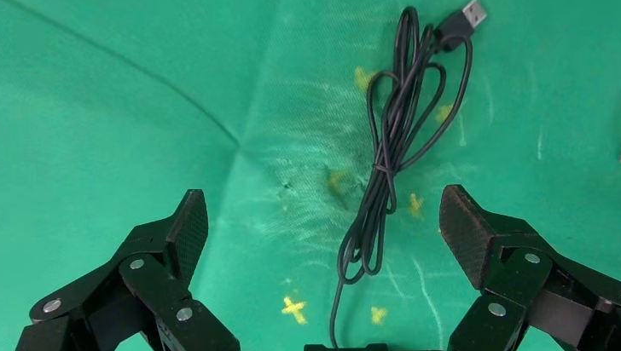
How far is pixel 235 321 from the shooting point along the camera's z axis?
0.781 feet

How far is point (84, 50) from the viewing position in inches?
7.32

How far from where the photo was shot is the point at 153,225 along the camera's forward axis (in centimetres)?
11.8

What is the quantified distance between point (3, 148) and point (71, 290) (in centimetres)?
14.8

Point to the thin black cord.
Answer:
[397, 149]

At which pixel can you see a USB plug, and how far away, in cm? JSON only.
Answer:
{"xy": [472, 11], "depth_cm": 21.6}

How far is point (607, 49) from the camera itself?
0.790ft

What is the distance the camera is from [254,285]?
23.5cm

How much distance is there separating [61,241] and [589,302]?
23.8 centimetres

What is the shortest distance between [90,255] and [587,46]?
328 millimetres

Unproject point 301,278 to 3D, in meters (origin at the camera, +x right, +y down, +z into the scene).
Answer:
(-0.006, 0.066, 0.240)

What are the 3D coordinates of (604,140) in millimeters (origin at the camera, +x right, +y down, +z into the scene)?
(199, -24, 256)

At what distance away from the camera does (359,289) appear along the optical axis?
0.250 meters

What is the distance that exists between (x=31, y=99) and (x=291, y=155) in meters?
0.139

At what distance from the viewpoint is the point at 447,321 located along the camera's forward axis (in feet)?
0.891

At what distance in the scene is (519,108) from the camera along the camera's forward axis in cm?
23.9
